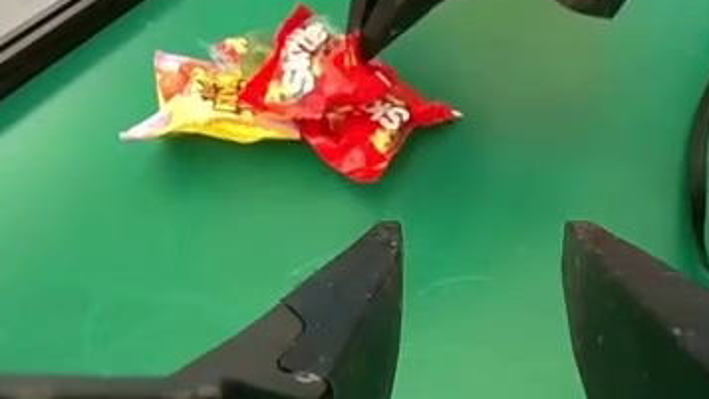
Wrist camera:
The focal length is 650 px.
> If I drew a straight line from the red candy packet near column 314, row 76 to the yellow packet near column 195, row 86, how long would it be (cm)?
5.8 centimeters
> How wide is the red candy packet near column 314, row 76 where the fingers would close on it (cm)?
4.7 centimeters
